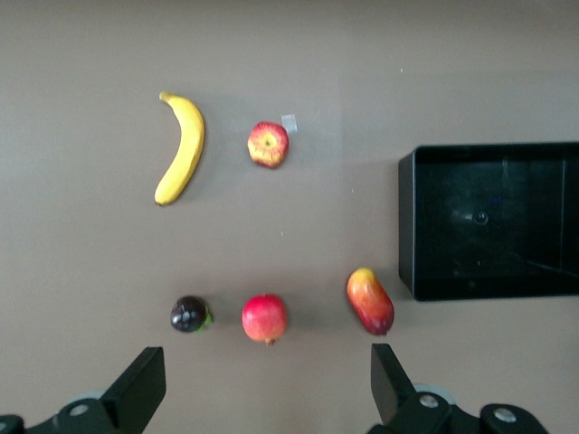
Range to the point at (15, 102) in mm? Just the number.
596
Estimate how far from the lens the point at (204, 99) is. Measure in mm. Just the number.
601
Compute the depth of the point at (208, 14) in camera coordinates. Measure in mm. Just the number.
587
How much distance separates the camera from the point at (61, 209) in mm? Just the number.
615
